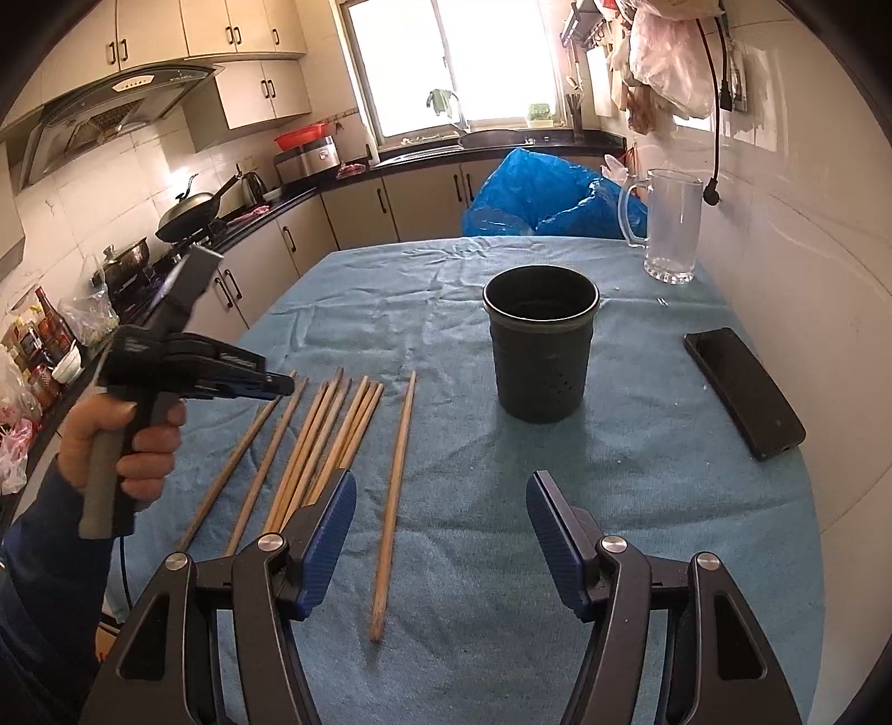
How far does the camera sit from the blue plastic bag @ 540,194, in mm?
Around 703 millimeters.
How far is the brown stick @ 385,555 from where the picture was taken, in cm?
The brown stick @ 385,555 sits about 20.3 centimeters away.
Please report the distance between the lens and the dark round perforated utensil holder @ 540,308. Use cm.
Close to 26.4 centimeters.
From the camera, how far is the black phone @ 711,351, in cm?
I'd say 26.8 centimeters.
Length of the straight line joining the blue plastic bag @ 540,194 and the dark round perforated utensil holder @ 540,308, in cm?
About 61.2 centimeters, straight-line.
